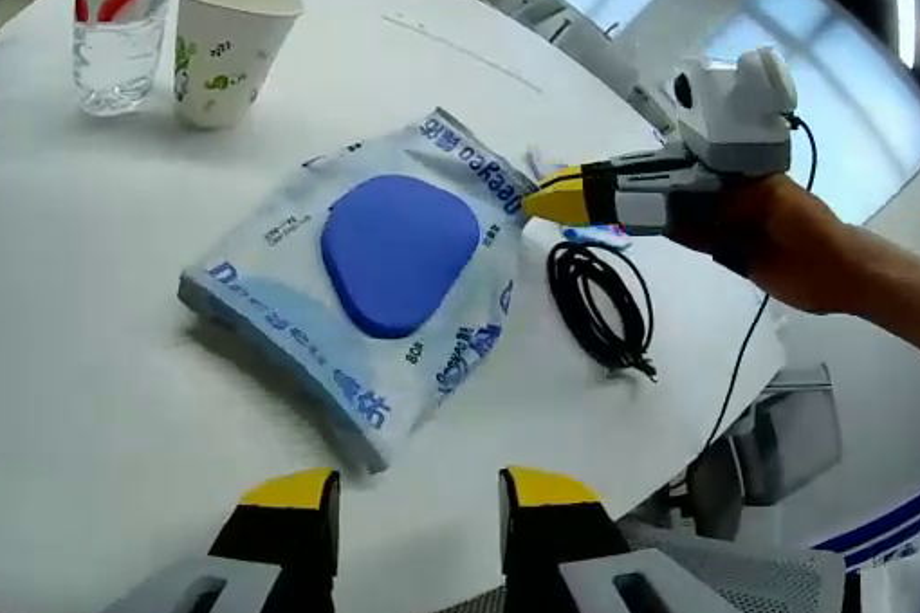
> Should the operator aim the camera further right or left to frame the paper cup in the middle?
left
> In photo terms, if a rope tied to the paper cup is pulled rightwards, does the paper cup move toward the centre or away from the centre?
toward the centre
